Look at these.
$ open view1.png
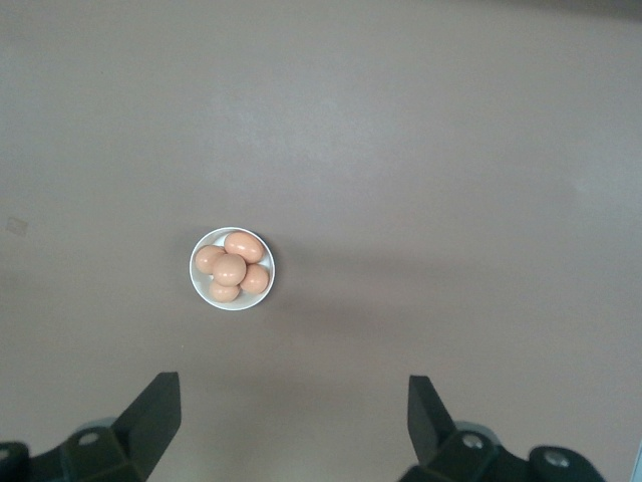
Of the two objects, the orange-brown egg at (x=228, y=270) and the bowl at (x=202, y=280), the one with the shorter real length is the orange-brown egg.
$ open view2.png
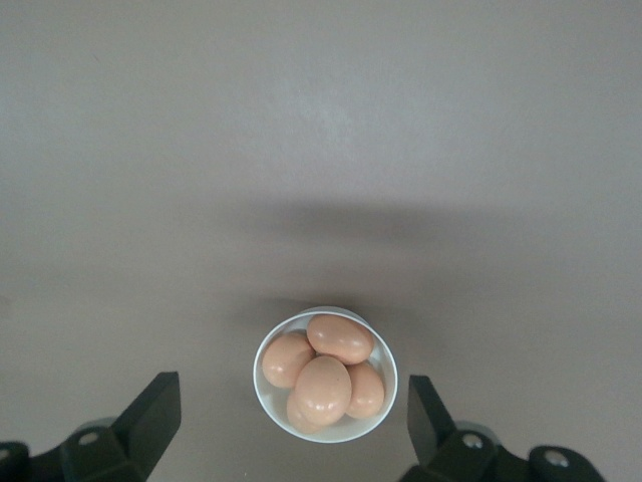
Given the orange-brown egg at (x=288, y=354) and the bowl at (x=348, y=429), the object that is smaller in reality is the orange-brown egg.
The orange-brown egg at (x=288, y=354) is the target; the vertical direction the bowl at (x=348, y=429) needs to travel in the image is up.
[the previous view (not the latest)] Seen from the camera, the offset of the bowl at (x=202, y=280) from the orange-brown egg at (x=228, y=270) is 5 cm to the left, 2 cm down and 3 cm forward.
